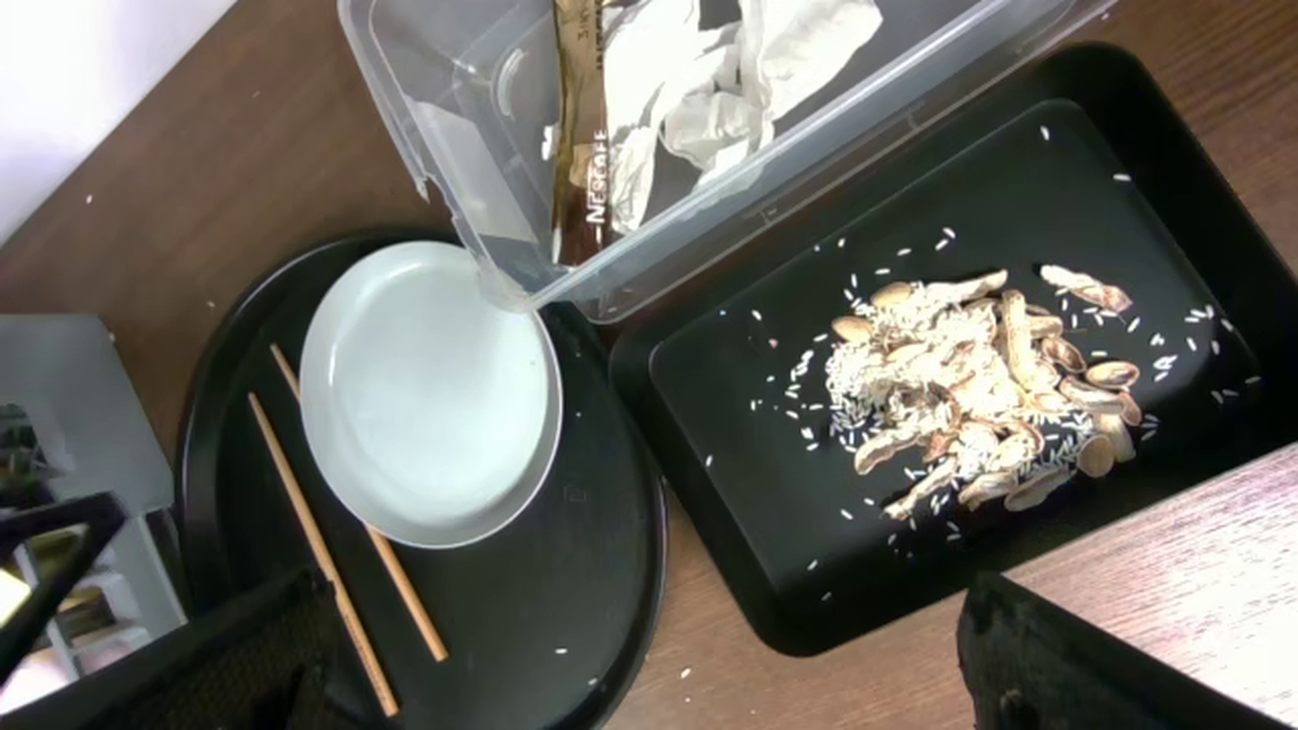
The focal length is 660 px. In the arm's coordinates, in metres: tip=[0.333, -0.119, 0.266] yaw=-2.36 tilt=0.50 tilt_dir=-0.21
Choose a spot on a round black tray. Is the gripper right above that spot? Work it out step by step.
Round black tray: pixel (542, 597)
Where the gripper would land: (789, 420)
Gap right in the image ≈ -0.147 m
Gap up in the image ≈ -0.112 m
Image right, in the arm's axes = (cos(yaw), sin(yaw)) = (cos(-2.36), sin(-2.36)) = (-0.710, -0.704)
Image up, in the arm's axes = (-sin(yaw), cos(yaw)) = (0.704, -0.710)
Move = gap right * image right + gap up * image up = -0.147 * (-0.710, -0.704) + (-0.112) * (0.704, -0.710) = (0.026, 0.183) m
Goal = tip + move = (0.333, -0.119) + (0.026, 0.183) = (0.359, 0.064) m
Distance to move = sqrt(0.026^2 + 0.183^2) = 0.185 m
Lined up (within 0.02 m)? 0.185 >= 0.02, so no
